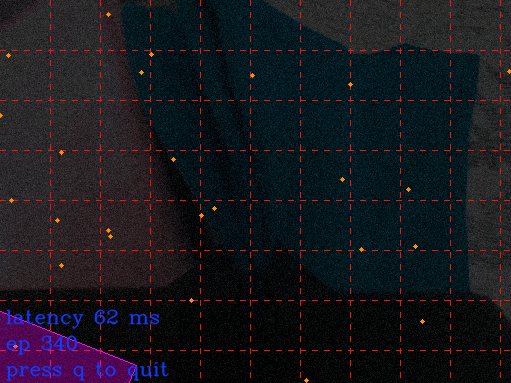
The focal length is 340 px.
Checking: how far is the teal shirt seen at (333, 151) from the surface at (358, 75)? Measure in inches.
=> 2.4 inches
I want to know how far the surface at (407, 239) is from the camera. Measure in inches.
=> 8.0 inches
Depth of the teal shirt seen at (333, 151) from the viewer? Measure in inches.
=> 7.4 inches
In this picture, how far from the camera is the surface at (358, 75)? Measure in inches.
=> 8.4 inches
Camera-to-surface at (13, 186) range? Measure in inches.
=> 8.0 inches
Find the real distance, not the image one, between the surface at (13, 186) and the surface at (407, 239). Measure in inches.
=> 9.4 inches
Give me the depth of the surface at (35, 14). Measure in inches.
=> 8.3 inches
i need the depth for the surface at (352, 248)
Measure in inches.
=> 7.2 inches
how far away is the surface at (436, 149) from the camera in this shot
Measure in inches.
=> 8.2 inches
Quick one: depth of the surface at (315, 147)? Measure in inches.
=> 7.2 inches
